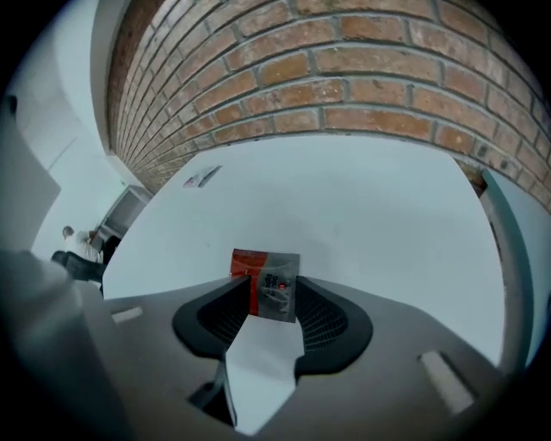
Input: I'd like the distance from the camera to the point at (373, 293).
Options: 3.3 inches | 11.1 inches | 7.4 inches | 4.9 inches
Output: 3.3 inches
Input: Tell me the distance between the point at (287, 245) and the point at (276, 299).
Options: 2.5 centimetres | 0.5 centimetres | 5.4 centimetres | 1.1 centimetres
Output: 5.4 centimetres
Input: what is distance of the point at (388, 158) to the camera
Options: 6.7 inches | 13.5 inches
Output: 6.7 inches
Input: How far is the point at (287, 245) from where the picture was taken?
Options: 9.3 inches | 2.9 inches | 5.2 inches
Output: 5.2 inches
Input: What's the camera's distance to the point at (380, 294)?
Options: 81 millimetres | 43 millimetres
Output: 81 millimetres
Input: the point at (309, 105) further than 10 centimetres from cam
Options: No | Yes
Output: Yes
